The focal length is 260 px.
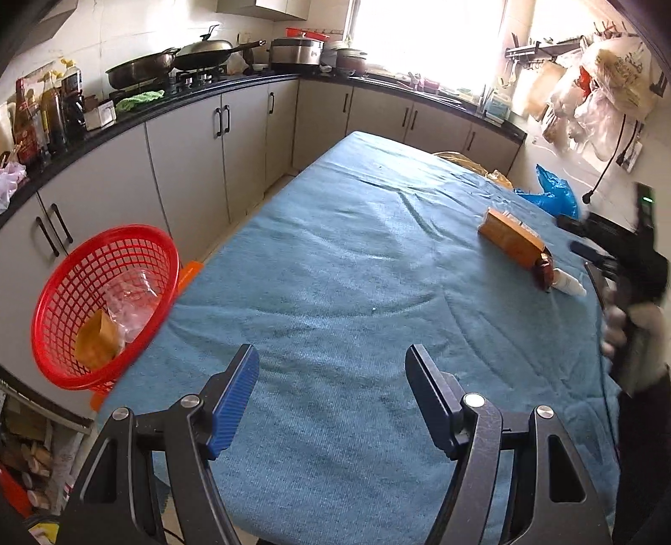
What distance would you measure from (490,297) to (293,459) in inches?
10.18

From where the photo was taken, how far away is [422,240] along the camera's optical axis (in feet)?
1.01

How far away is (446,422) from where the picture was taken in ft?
0.21

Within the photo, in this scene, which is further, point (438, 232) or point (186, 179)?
point (186, 179)

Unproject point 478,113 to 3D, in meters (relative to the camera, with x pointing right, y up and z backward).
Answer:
(0.997, 1.119, -1.369)

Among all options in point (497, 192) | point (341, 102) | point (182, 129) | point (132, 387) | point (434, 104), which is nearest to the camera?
point (132, 387)

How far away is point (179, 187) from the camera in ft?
2.69

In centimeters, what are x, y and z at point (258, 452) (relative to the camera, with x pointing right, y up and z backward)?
(-4.9, -11.4, -13.1)

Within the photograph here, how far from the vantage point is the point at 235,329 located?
0.618ft

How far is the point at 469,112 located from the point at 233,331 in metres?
1.66

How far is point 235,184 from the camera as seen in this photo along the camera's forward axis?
1.19m

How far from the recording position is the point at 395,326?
0.710ft

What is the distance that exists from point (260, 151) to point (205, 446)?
4.865ft

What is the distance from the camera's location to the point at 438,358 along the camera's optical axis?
200mm

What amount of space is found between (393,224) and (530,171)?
129.6cm

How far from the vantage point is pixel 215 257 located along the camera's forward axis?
23.4 centimetres

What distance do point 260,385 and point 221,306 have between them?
0.07m

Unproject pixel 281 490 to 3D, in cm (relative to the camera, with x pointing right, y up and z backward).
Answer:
(-3.3, -13.3, -11.6)

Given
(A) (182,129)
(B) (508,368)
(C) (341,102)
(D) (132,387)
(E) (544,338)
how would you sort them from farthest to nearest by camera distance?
(C) (341,102)
(A) (182,129)
(E) (544,338)
(B) (508,368)
(D) (132,387)

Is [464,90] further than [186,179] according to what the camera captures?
Yes

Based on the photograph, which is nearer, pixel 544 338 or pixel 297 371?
pixel 297 371

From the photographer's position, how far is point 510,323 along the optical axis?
0.24 m

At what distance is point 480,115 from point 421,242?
1704 mm
